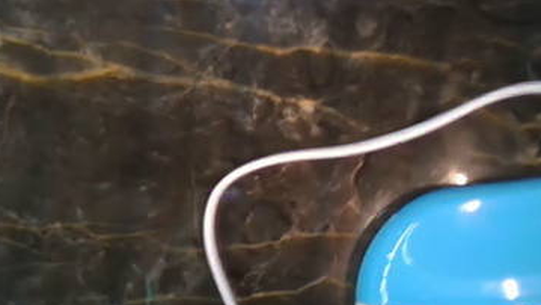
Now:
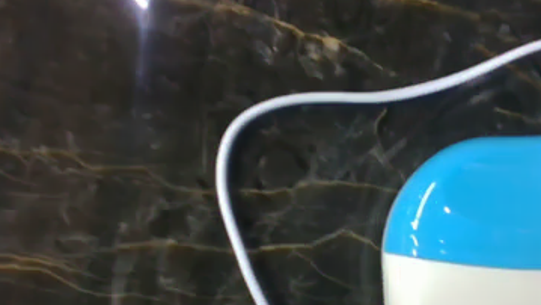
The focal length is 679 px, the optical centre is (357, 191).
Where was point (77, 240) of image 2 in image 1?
[92, 299]
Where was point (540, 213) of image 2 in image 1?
[503, 262]
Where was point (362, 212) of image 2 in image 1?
[342, 259]
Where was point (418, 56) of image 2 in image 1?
[390, 110]
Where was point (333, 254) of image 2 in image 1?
[317, 299]
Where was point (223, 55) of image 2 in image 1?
[207, 127]
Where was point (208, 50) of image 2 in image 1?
[193, 124]
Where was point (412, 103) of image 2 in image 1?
[386, 155]
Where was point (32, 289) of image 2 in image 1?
out of view
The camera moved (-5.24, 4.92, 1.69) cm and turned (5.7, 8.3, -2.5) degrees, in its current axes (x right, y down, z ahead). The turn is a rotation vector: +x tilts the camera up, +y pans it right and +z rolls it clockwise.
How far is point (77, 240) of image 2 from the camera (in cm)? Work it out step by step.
Match in image 1: (92, 299)
Lens distortion: small
Without the rotation = (92, 299) rotated by (-5.7, -8.3, 2.5) degrees = (-43, 365)
Parallax in y = 365 - 240 = 125 px
Pixels from centre = 365 - 191 = 174 px
Depth = (focal length · move down - pixels from centre · move ahead) / parallax = (679 · 4.92 - 174 · 1.69) / 125 = (3340.68 - 294.06) / 125 = 3046.62 / 125 = 24.4 cm
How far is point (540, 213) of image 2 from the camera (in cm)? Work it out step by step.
Match in image 1: (503, 262)
Lens distortion: small
Without the rotation = (503, 262) rotated by (-5.7, -8.3, 2.5) degrees = (399, 333)
Parallax in x = 399 - 540 = -141 px
Pixels from centre = 399 - 357 = 42 px
Depth = (focal length · move right - pixels from centre · move ahead) / parallax = (679 · (-5.24) - 42 · 1.69) / (-141) = (-3557.96 - 70.98) / (-141) = -3628.94 / (-141) = 25.7 cm
